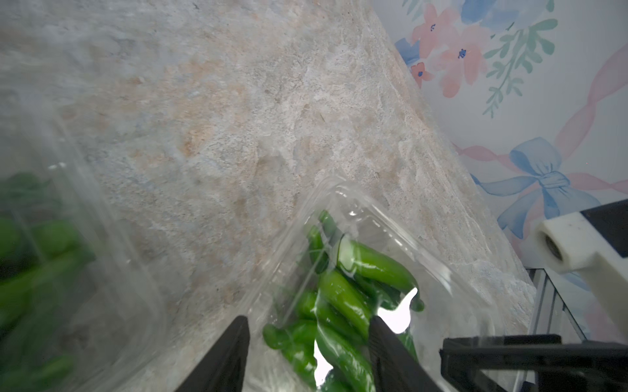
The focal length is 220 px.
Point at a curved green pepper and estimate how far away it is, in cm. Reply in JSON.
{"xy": [339, 351], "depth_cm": 14.0}
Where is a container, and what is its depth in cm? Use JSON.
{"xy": [83, 315], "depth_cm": 12.2}
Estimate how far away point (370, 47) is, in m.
0.342
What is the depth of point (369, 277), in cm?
15.7
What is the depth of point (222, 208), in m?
0.170
